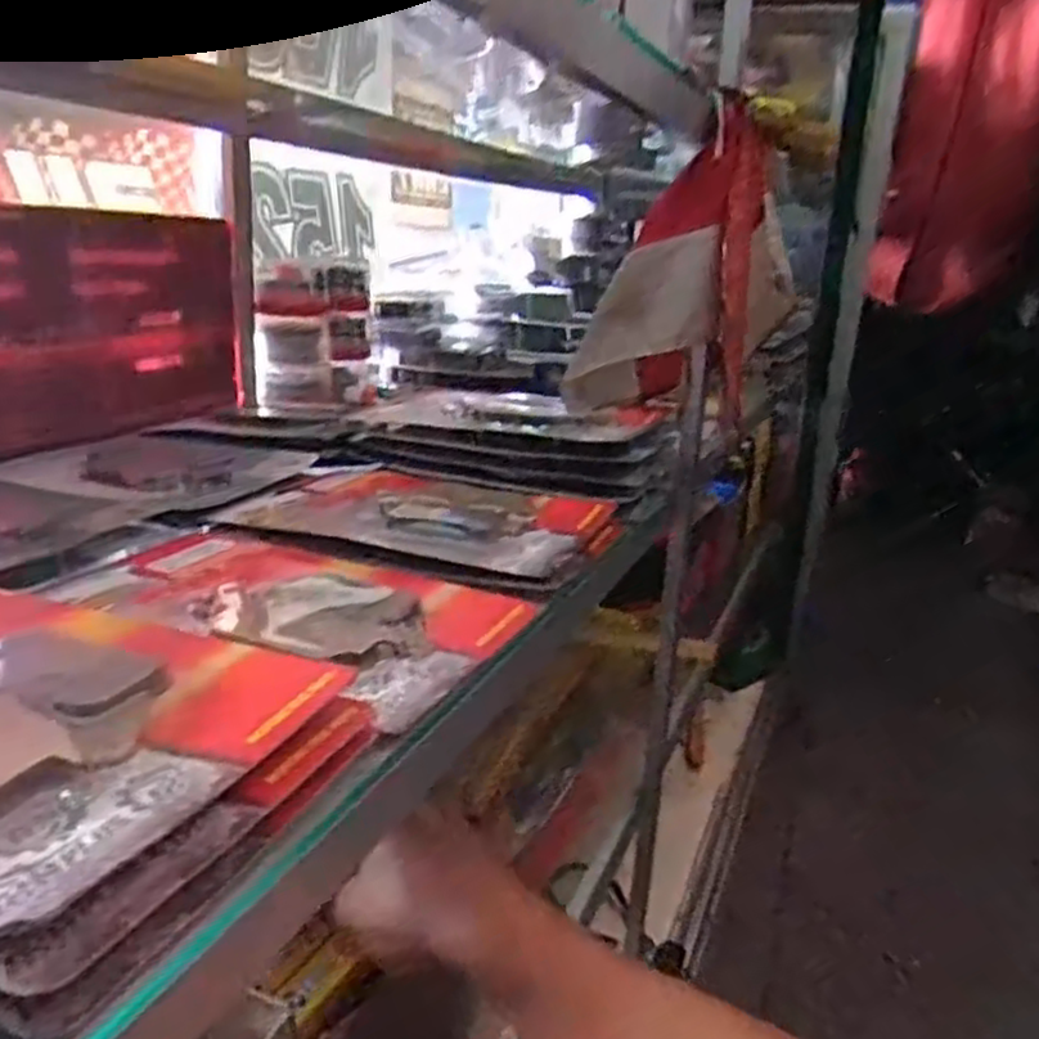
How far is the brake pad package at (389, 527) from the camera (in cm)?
43.5
